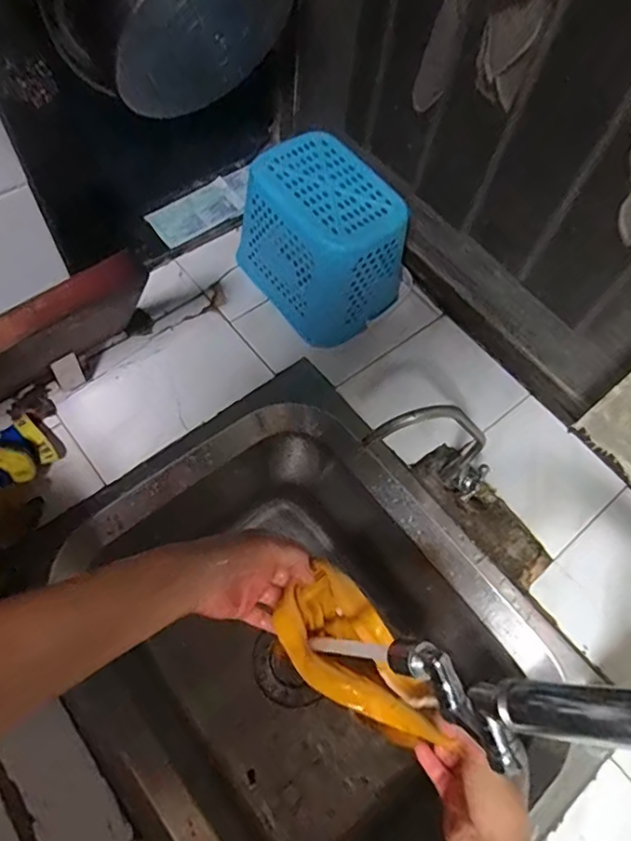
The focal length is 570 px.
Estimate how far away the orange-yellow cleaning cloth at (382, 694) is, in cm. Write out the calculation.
Edges: (319, 560), (444, 749)
Physical size ≈ 19.7 cm
Size in pixels = √((444 − 319)² + (749 − 560)²) = 227 px
Distance = focal length × physical size / size in pixels = 570 × 19.7 / 227 = 49.5 cm
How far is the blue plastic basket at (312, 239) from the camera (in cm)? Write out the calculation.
Edges: (256, 158), (388, 308)
Physical size ≈ 23.5 cm
Size in pixels = √((388 − 256)² + (308 − 158)²) = 200 px
Distance = focal length × physical size / size in pixels = 570 × 23.5 / 200 = 67.0 cm
